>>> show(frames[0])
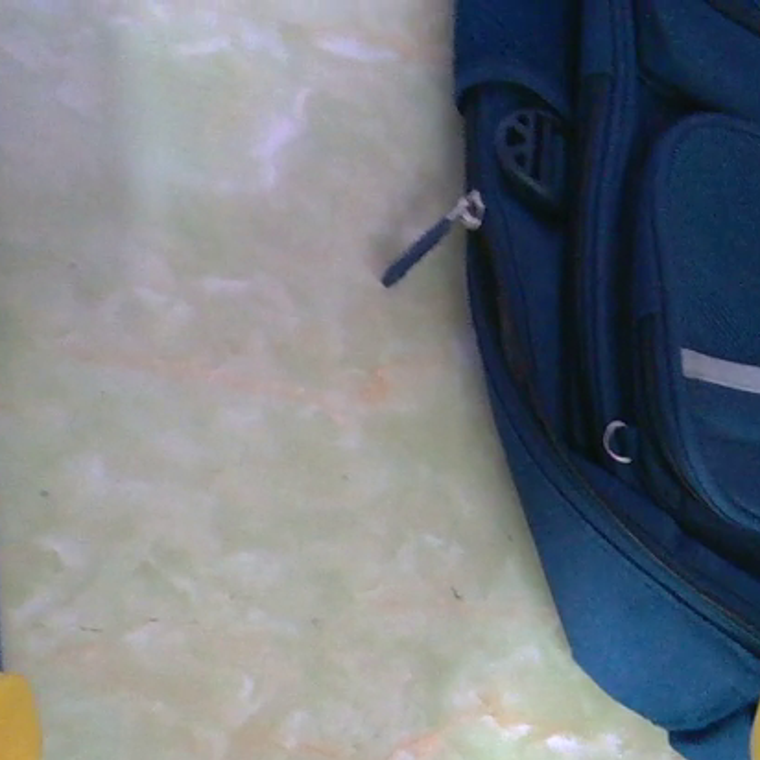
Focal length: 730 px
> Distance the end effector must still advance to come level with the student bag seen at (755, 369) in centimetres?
16.3
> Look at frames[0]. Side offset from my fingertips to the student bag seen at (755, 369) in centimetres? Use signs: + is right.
+12.3
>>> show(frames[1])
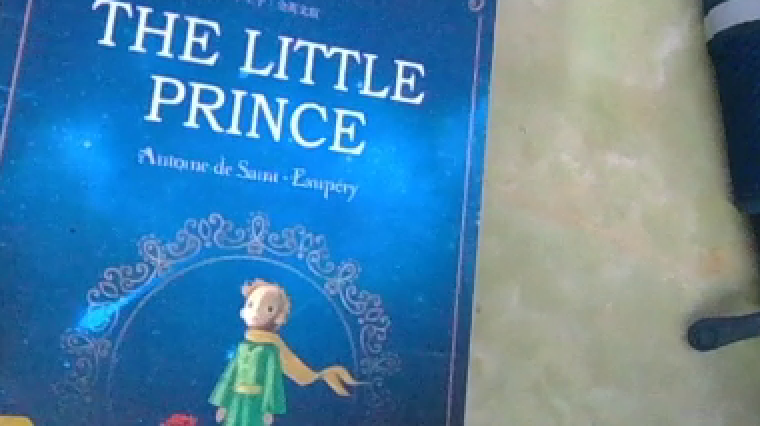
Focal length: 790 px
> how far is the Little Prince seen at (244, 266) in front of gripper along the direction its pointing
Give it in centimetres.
11.1
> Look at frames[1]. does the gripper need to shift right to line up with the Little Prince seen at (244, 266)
no
